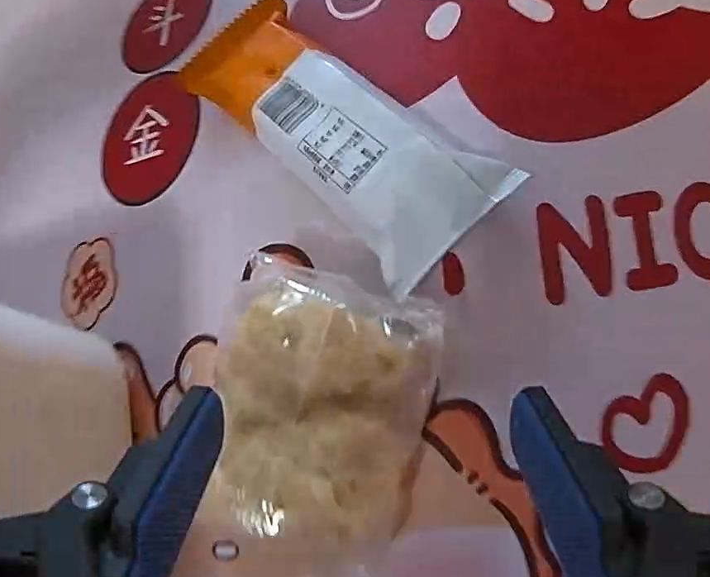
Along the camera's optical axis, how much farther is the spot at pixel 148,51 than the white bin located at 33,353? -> about 8cm
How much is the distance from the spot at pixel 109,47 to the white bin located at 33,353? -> about 18cm
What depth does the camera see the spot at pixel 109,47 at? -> about 22cm
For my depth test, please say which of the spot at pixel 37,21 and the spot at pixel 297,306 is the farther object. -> the spot at pixel 37,21
